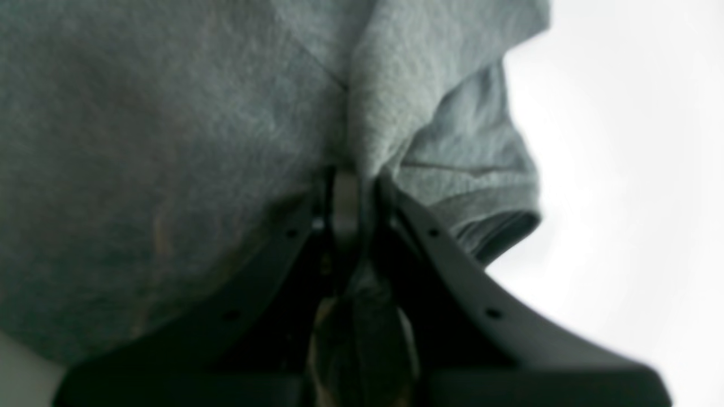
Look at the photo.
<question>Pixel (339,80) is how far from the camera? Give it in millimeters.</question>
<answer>130 millimeters from the camera.</answer>
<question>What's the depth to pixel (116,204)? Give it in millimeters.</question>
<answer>Depth: 119 millimeters.</answer>
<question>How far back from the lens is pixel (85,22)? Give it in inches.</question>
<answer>About 4.8 inches.</answer>
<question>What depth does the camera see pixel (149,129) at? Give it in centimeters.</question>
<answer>Around 12.2 centimeters.</answer>
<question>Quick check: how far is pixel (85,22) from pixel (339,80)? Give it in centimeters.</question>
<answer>Best guess: 10.3 centimeters.</answer>
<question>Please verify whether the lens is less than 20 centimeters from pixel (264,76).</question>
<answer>Yes</answer>
